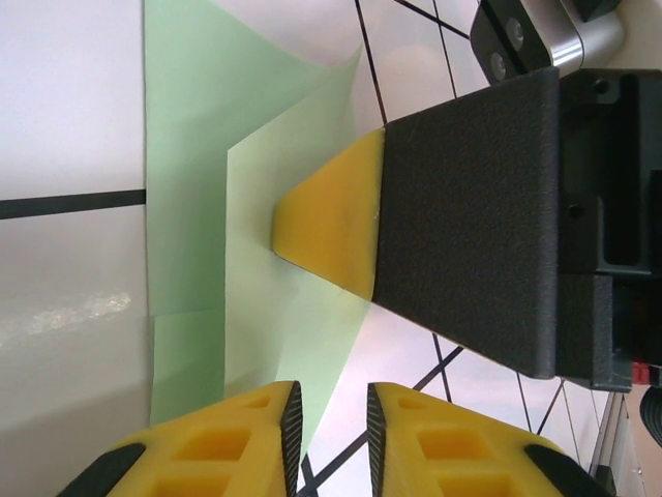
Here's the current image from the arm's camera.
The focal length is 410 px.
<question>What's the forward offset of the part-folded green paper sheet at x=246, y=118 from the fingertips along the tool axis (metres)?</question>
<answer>0.07 metres</answer>
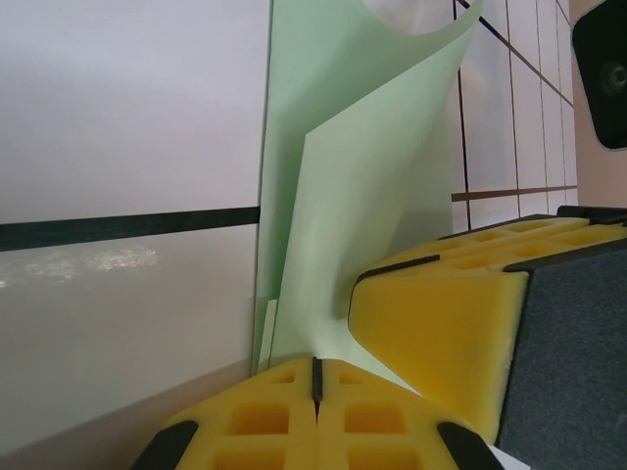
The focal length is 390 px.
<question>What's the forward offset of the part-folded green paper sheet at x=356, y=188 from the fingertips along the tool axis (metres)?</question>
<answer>0.04 metres</answer>
